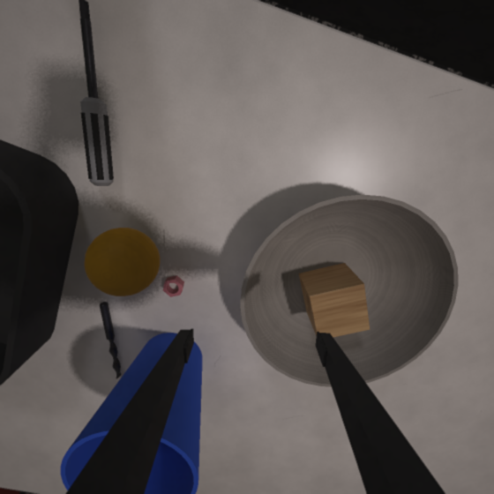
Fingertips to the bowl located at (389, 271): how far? approx 5.9 in
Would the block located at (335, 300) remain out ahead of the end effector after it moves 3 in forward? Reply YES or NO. NO.
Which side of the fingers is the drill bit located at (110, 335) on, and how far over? Probably 5.3 in to the left.
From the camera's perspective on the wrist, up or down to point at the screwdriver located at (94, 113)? Up, as the camera sees it.
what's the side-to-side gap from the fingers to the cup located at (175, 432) 1.9 in to the left or so.
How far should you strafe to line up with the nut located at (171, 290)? Around 2.9 in to the left.
